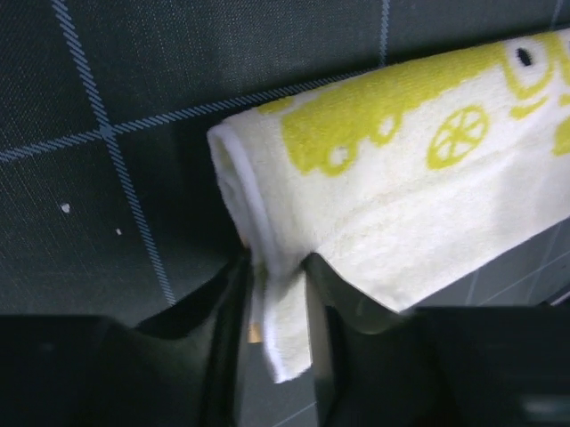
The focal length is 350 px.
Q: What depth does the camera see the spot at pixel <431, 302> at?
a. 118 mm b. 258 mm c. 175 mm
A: b.
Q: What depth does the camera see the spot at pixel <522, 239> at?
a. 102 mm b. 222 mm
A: b.
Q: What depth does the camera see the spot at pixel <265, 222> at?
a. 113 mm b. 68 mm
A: a.
